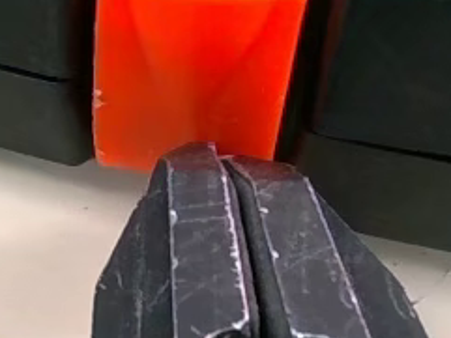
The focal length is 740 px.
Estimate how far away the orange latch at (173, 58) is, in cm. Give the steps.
Real span ≈ 2.7 cm
Endpoints: (94, 45), (291, 79)
Apparent span = sqrt((291 - 94)^2 + (79 - 45)^2) = 200 px
Depth = focal length * real span / apparent span = 740 * 2.7 / 200 = 10.0 cm
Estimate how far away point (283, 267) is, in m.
0.067
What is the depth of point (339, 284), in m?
0.065
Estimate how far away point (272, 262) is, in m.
0.068
